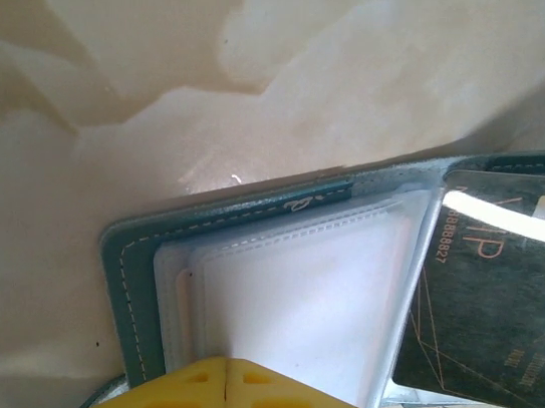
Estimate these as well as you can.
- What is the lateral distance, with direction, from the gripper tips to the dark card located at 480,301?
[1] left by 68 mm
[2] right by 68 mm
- 2
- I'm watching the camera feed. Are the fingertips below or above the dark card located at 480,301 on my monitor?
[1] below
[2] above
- 1
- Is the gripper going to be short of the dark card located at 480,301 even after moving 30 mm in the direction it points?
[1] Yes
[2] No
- 2
